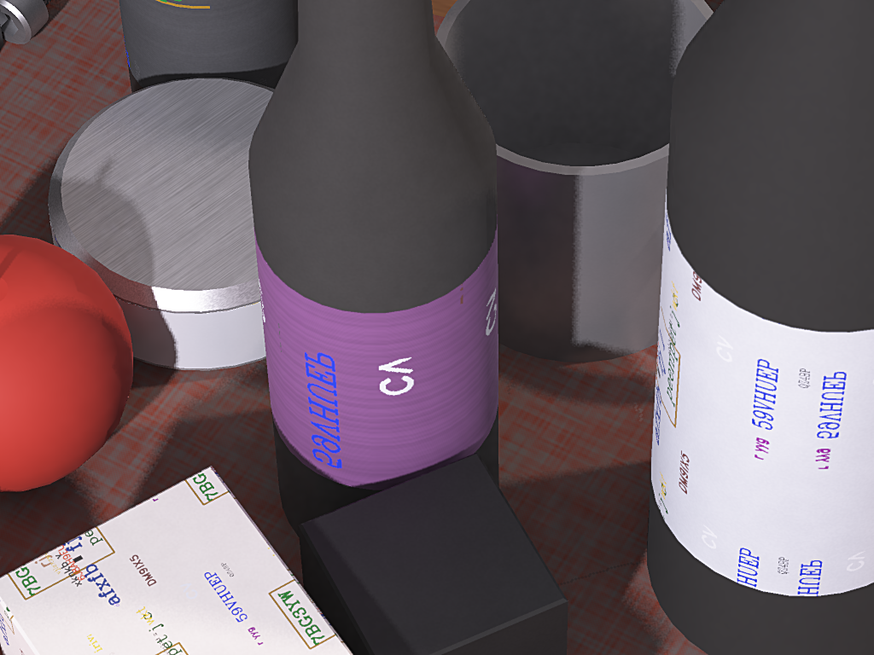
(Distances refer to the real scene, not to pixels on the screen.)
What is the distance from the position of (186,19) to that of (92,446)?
13.2 centimetres

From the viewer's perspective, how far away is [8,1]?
102.5cm

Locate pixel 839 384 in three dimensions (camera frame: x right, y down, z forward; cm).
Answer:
(9.3, 1.3, 79.6)

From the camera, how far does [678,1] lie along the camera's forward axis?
94.0cm

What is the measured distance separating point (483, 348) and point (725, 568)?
83mm

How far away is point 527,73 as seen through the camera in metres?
0.978

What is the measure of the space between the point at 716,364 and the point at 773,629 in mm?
103

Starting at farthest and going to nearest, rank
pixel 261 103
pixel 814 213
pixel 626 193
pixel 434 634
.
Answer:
pixel 261 103, pixel 626 193, pixel 434 634, pixel 814 213

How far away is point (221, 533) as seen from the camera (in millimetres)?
855

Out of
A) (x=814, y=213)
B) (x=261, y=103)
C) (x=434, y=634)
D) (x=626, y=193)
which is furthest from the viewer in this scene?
(x=261, y=103)

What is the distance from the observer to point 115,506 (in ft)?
3.072

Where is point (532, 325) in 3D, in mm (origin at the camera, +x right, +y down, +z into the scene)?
(26, -1, 953)

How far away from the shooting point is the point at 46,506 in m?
0.937

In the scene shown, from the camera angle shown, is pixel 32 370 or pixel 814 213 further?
pixel 32 370

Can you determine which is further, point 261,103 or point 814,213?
point 261,103

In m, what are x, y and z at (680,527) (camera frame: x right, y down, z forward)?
(0.062, 0.051, 0.873)

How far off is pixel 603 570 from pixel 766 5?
0.748ft

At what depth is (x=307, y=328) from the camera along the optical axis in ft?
2.766

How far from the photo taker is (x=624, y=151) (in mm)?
1004

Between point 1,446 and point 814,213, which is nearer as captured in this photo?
point 814,213

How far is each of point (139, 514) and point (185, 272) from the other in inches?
4.03

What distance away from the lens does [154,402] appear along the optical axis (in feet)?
3.141

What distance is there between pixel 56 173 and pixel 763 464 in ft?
0.799
